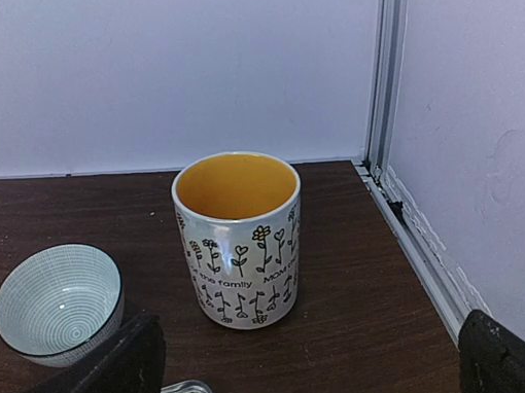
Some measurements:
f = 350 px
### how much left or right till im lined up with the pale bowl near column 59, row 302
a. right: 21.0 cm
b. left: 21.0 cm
b.

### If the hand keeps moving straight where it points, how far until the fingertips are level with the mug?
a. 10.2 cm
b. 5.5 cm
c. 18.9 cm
a.

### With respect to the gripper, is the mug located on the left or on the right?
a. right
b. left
b.

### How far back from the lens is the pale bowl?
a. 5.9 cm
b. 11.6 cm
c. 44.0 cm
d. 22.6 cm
d.

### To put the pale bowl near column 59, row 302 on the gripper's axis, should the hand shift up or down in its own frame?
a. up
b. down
b.

